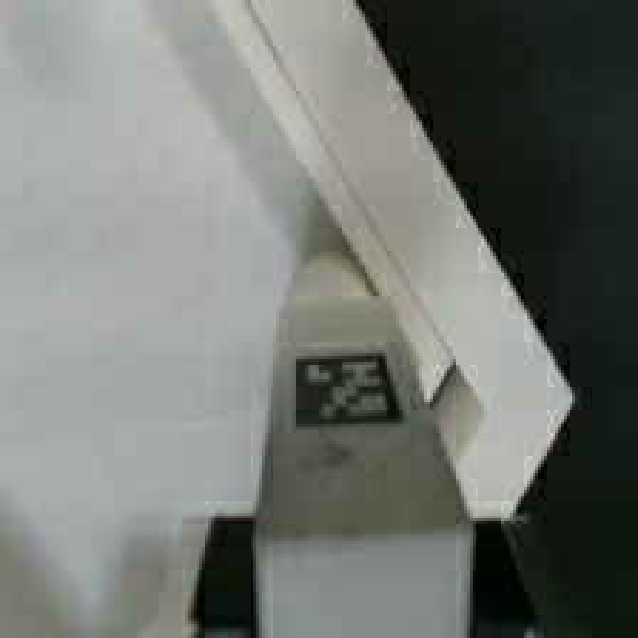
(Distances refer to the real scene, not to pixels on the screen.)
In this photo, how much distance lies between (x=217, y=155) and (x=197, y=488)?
6.7 cm

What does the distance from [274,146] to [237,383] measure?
1.88 inches

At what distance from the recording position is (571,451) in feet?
0.542

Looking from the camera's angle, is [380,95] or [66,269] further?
[66,269]

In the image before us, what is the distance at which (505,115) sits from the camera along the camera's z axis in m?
0.151

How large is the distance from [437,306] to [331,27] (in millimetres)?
53

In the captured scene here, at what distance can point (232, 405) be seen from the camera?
0.519 ft

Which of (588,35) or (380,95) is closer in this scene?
(380,95)

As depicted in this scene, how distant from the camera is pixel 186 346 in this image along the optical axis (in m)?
0.156

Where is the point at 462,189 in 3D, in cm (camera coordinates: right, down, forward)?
(4.7, -2.4, 15.4)

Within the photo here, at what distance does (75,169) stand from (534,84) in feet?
0.500

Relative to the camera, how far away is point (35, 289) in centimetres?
15.3

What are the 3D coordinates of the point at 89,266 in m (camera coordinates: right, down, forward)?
(-0.079, -0.009, 0.152)

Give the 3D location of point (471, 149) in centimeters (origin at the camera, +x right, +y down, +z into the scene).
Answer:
(5.0, -3.1, 15.2)

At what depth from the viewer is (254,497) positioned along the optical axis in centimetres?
16.2

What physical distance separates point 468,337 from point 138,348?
109 millimetres

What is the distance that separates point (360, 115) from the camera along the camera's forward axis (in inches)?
4.81

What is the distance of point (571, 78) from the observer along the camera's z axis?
15.0 cm

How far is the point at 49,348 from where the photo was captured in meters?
0.155

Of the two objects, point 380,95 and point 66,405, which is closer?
point 380,95
